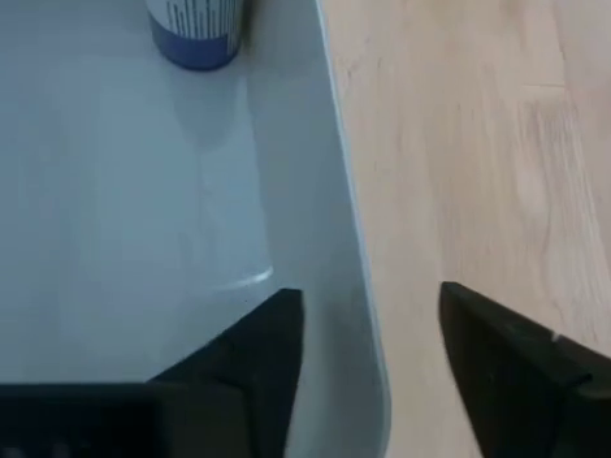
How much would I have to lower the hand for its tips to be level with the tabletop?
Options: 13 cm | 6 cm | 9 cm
6 cm
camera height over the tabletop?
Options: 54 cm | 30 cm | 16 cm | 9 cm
16 cm
